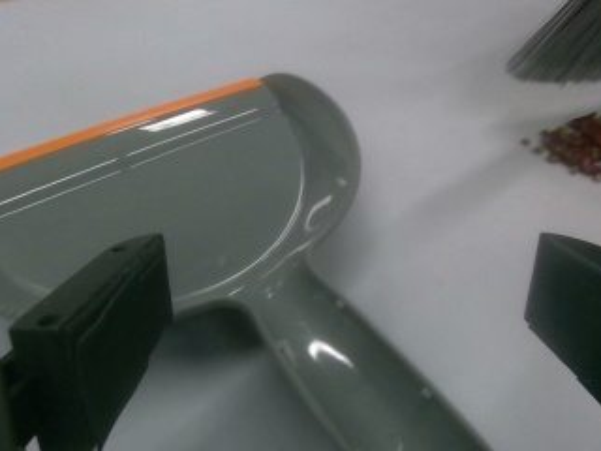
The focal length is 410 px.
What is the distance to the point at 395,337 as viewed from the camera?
15.4 cm

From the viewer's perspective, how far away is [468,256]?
0.181m

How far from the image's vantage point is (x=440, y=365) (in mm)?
148

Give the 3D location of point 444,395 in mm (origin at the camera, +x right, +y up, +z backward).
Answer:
(50, -59, -140)

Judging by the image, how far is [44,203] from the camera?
7.24 inches

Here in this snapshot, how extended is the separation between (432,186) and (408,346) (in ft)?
0.298

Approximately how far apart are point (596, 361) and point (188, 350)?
0.399 ft

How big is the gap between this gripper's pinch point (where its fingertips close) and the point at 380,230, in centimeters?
8.0

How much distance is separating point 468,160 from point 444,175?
2.1 centimetres

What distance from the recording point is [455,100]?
0.860 ft

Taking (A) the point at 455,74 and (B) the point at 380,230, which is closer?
(B) the point at 380,230

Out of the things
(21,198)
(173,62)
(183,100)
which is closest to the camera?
(21,198)

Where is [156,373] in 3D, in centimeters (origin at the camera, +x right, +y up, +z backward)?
(-5.0, -5.1, -14.1)

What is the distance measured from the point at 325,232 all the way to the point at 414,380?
7.4 cm

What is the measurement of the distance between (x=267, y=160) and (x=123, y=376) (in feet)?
0.511

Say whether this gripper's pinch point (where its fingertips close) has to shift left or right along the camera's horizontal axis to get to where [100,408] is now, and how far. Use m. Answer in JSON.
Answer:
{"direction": "left", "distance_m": 0.043}

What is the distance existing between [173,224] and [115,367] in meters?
0.120

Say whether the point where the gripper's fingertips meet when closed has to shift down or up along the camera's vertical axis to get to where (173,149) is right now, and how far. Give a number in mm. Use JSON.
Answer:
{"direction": "up", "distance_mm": 47}

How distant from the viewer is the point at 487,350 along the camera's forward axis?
0.501ft

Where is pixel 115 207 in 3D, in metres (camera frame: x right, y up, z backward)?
(-0.084, 0.008, -0.186)

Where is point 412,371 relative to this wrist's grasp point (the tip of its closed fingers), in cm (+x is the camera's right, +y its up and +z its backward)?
(2.8, -4.4, -3.0)

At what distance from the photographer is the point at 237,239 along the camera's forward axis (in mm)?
179

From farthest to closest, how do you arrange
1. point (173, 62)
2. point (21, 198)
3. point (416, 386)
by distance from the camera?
point (173, 62) → point (21, 198) → point (416, 386)

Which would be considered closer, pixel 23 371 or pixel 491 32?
pixel 23 371

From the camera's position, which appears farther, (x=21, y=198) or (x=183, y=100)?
(x=183, y=100)

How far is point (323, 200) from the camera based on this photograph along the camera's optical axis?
0.653 ft

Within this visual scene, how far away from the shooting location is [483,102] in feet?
0.858
